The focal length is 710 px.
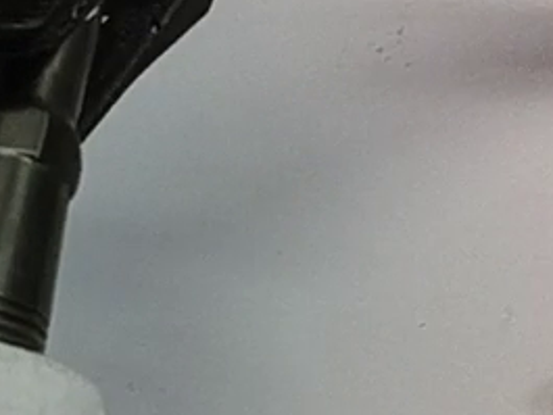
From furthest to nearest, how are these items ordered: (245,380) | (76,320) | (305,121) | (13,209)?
(305,121)
(76,320)
(245,380)
(13,209)

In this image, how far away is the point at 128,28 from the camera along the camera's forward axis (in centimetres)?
13.4

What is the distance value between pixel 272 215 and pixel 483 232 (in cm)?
15.1

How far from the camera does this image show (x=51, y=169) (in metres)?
0.092

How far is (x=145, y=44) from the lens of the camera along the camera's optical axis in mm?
138

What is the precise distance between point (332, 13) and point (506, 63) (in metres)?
0.180

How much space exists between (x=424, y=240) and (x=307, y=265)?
8.0 cm

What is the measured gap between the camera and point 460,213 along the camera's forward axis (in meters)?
0.459

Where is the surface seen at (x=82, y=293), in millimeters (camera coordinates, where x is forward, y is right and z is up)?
(528, -148, -66)

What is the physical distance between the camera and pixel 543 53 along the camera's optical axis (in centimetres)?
52.4

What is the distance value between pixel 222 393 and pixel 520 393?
0.596ft

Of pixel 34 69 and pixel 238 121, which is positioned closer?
pixel 34 69

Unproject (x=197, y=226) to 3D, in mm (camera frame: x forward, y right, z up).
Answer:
(531, -59, -14)

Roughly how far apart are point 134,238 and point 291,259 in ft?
0.446

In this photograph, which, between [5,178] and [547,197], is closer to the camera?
[5,178]

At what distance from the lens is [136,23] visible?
0.136 meters

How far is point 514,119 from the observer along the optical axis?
0.493 m

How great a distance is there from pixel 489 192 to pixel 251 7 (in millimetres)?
341

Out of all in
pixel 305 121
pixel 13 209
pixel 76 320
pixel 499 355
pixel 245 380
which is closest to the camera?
pixel 13 209

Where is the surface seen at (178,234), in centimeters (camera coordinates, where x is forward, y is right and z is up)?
(53.1, -7.4, -2.0)

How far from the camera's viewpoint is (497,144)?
1.585ft

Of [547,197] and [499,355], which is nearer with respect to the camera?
[499,355]

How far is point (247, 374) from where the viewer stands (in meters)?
0.435
